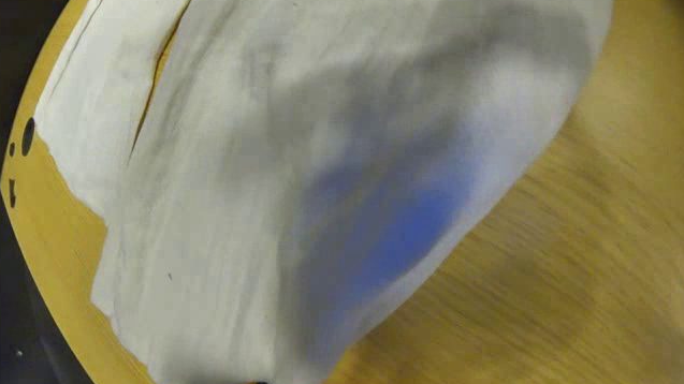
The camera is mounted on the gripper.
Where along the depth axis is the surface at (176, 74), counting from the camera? Around 16.4cm.
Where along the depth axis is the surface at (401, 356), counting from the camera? Around 10.5cm.
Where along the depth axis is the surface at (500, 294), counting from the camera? Around 9.7cm.
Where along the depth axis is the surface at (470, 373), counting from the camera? Around 9.5cm.
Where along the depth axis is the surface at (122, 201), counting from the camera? Around 17.5cm.
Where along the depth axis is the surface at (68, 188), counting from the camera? Around 22.4cm.
